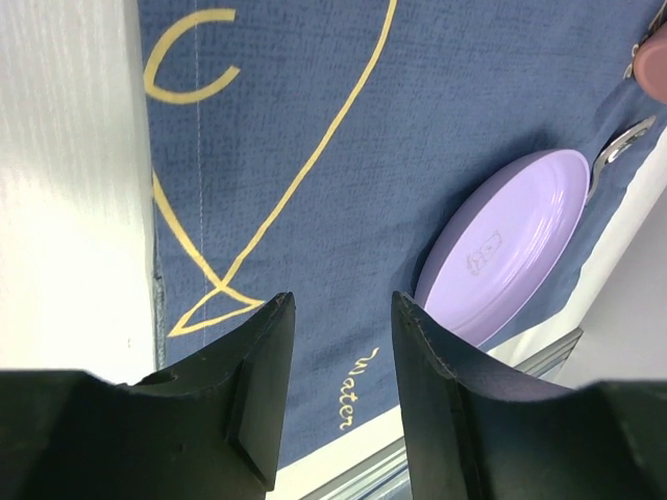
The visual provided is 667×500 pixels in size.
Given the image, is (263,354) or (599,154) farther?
(599,154)

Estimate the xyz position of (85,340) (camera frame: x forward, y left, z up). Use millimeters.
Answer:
(176, 110, -39)

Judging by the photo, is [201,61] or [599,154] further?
[599,154]

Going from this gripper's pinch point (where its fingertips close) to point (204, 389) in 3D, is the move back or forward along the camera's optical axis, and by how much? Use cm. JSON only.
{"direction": "back", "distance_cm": 8.4}

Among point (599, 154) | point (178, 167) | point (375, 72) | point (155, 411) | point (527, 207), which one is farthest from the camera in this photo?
point (599, 154)

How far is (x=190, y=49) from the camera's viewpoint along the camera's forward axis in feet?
0.45

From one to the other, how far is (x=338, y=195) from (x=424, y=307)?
12.0 centimetres

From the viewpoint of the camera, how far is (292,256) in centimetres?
21.8

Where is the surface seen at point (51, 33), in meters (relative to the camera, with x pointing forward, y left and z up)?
(0.118, 0.084, 0.063)

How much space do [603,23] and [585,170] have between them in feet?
0.34

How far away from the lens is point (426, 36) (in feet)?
0.64

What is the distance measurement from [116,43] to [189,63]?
0.02 metres

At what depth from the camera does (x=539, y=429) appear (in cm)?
4.3

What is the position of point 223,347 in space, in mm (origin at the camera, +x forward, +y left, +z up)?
(94, 27, -22)

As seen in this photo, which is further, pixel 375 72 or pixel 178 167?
pixel 375 72

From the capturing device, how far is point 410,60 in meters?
0.20

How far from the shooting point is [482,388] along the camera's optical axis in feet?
0.21

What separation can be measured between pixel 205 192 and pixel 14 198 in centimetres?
6.4

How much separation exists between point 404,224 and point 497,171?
3.33 inches

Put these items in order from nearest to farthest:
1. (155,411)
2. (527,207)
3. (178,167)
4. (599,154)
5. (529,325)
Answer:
(155,411) → (178,167) → (527,207) → (599,154) → (529,325)

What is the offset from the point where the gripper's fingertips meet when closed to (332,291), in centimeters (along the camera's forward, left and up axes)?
(10.5, 0.5, -0.6)

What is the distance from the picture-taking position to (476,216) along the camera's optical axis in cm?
26.3

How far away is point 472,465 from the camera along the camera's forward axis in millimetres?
62

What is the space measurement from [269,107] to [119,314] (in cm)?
11.1

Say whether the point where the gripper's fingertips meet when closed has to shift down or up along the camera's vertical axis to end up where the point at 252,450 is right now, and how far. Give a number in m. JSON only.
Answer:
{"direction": "down", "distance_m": 0.023}

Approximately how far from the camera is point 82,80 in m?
0.13

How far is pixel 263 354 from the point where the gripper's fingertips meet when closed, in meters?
0.06
